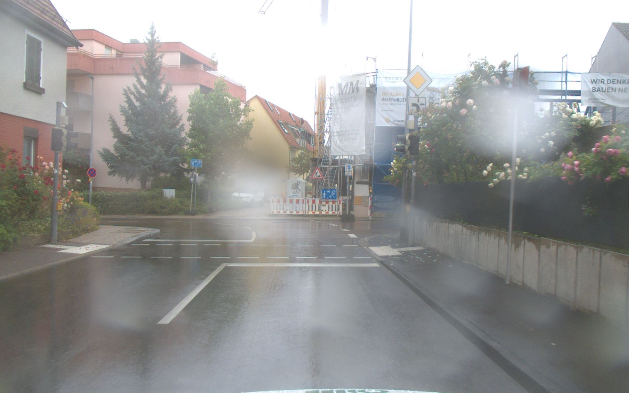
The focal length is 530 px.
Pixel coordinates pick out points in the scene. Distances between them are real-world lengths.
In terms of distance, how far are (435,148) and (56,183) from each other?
10.3 m

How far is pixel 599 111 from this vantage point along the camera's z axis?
1123cm

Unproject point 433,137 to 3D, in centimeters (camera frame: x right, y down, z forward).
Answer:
(263, -122, 1216)

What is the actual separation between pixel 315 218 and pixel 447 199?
1770cm

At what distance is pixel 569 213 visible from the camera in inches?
274

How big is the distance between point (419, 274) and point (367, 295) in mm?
1706

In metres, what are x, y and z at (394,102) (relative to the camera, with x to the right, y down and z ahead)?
(4.23, -4.86, 29.77)

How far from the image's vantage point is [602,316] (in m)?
5.95

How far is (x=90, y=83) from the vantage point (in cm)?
4122

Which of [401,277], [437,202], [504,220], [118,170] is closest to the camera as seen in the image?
[504,220]

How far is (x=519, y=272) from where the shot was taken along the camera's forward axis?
8208mm

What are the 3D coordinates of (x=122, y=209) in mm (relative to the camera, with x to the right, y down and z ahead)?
(-12304, 955, 32982)

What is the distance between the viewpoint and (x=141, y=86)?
117 ft

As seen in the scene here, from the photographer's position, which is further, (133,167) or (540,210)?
(133,167)

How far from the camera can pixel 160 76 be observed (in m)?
35.9

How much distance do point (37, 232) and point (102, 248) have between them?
173cm

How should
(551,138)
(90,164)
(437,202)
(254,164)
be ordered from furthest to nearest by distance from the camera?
(254,164)
(90,164)
(437,202)
(551,138)

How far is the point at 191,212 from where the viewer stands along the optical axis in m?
32.6

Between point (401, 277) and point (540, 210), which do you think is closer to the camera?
point (540, 210)

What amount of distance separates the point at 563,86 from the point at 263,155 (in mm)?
34831

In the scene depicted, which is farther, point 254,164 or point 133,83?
point 254,164

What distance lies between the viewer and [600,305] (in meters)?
6.05

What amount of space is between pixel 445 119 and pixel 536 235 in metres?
4.21
